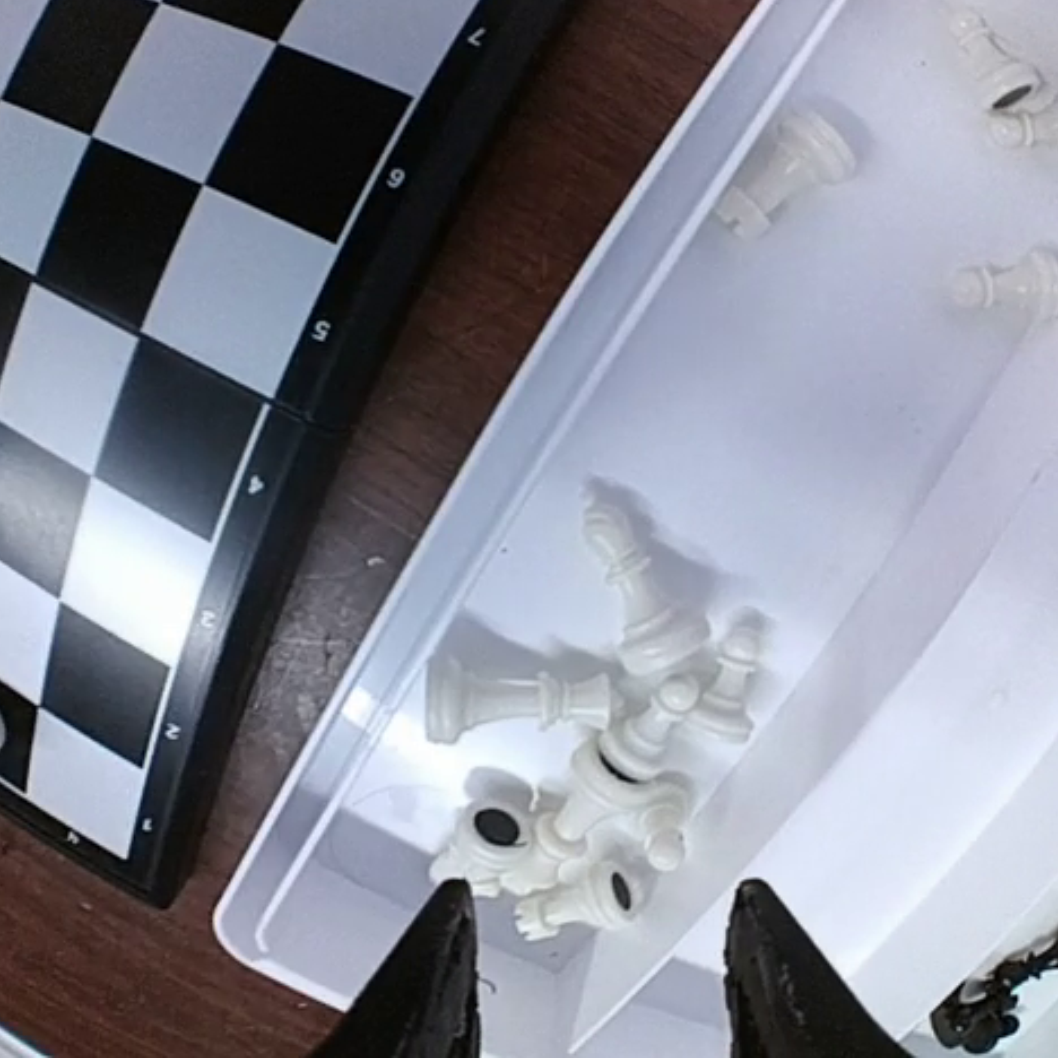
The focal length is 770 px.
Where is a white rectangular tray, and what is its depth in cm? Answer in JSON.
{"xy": [1013, 566], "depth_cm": 16.5}
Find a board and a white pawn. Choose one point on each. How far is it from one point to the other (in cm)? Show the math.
Board: pixel (154, 197), depth: about 12.7 cm
White pawn: pixel (466, 701), depth: about 15.2 cm
Gap in the image plane: about 11.8 cm
Depth gap = 15.2 - 12.7 = 2.5 cm
Total distance = sqrt(gap in the image plane^2 + depth gap^2) = sqrt(11.8^2 + 2.5^2) = 12.1 cm
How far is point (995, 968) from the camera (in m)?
0.195
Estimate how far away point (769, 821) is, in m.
0.147
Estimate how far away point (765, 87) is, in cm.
10.7
